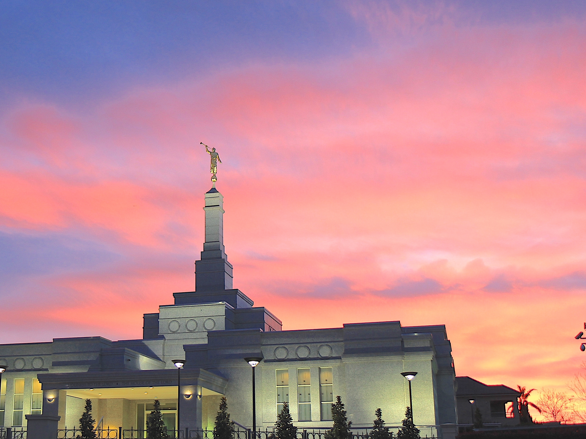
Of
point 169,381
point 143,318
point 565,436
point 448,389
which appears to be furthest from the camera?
point 143,318

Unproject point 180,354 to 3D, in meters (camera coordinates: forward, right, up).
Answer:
(52.00, -7.54, -9.09)

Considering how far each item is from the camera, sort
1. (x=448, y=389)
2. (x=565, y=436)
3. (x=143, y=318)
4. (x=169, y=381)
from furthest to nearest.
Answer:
(x=143, y=318)
(x=448, y=389)
(x=169, y=381)
(x=565, y=436)

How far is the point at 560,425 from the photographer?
35632 mm

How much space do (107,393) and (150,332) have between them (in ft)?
43.4

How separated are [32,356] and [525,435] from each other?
3497cm

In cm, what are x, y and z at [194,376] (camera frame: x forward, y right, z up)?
(4008, -508, -812)

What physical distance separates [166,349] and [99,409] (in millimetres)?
7949

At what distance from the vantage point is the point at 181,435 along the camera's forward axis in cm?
3949

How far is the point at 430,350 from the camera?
146ft

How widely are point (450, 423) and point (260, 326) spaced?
16.1 meters

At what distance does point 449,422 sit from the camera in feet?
158

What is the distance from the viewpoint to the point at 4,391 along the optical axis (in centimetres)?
4894

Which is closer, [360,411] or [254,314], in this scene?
[360,411]

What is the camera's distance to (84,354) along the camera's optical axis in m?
48.7

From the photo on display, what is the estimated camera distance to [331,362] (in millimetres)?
45461

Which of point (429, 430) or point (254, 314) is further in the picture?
point (254, 314)

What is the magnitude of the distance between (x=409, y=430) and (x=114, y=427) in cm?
2144

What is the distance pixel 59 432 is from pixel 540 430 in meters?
25.4

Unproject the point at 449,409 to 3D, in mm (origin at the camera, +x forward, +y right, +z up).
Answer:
(47593, 9176, -11265)

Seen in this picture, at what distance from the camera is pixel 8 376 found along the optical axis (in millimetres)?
49106

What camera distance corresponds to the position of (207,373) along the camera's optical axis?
138ft
